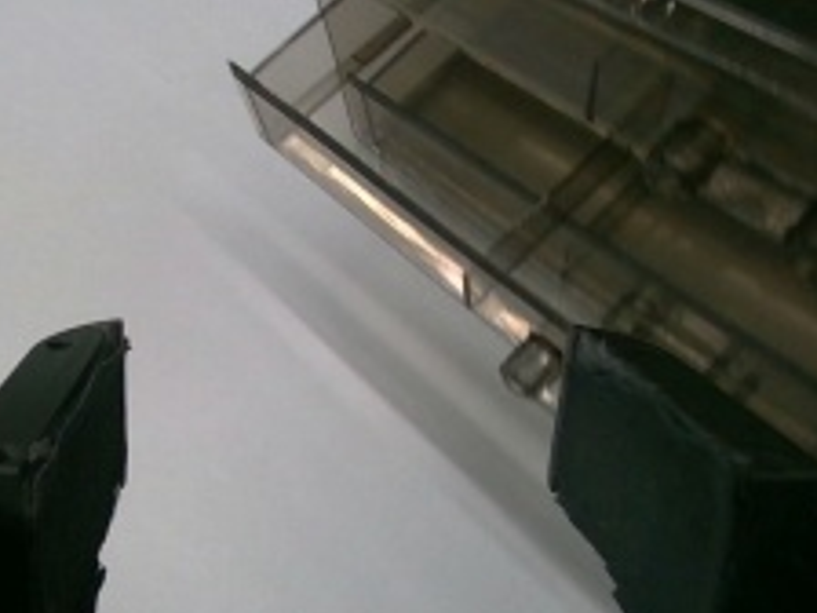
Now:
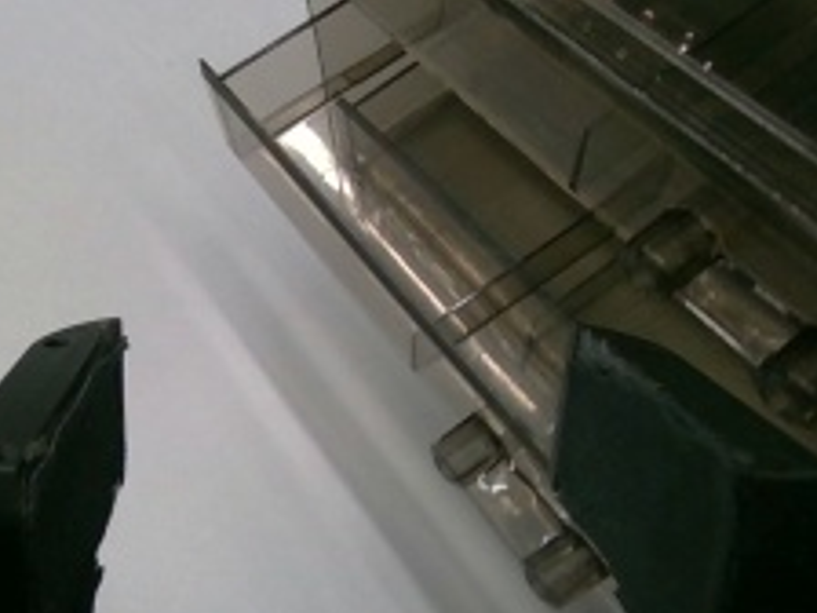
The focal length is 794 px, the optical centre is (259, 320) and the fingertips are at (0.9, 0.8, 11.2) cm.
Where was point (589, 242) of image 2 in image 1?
[608, 167]
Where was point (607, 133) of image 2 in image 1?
[614, 63]
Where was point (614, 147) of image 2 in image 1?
[622, 75]
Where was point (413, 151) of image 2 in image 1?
[429, 114]
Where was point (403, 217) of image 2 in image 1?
[425, 177]
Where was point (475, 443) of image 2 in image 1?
[538, 359]
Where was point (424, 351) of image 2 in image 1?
[475, 290]
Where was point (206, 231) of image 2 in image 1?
[245, 221]
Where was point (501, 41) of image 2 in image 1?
out of view
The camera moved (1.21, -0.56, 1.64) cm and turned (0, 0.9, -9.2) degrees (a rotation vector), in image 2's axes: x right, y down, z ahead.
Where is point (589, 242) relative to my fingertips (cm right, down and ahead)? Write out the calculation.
In image 1: (608, 167)
Lens distortion: small
Corrected for the turn = (608, 167) rotated by (0, -0.9, 9.2) degrees = (613, 224)
Disparity in x = 613 - 589 = 24 px
Pixels from centre = 613 - 259 = 354 px
Depth = (focal length * move right - pixels from centre * move ahead) / disparity = (794 * 1.21 - 354 * 1.64) / 24 = (960.74 - 580.56) / 24 = 380.18 / 24 = 15.8 cm
Right of the camera = (x - centre x) * depth / focal length = (589 - 259) * 15.8 / 794 = 6.6 cm
Down from the camera = (y - centre y) * depth / focal length = (242 - 320) * 15.8 / 794 = -1.6 cm
From the fingertips = (right, down, depth) - fingertips = (6.6, -1.6, 15.8) - (0.9, 0.8, 11.2) = (5.7, -2.4, 4.6) cm
Would the fingertips close on that exact spot? no
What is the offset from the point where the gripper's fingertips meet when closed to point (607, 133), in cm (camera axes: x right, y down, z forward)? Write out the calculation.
In image 1: (614, 63)
Lens distortion: small
Corrected for the turn = (614, 63) rotated by (0, -0.9, 9.2) degrees = (635, 123)
Disparity in x = 635 - 607 = 28 px
Pixels from centre = 635 - 259 = 376 px
Depth = (focal length * move right - pixels from centre * move ahead) / disparity = (794 * 1.21 - 376 * 1.64) / 28 = (960.74 - 616.64) / 28 = 344.1 / 28 = 12.3 cm
Right of the camera = (x - centre x) * depth / focal length = (607 - 259) * 12.3 / 794 = 5.4 cm
Down from the camera = (y - centre y) * depth / focal length = (133 - 320) * 12.3 / 794 = -2.9 cm
From the fingertips = (right, down, depth) - fingertips = (5.4, -2.9, 12.3) - (0.9, 0.8, 11.2) = (4.5, -3.7, 1.1) cm
Would the fingertips close on that exact spot? no
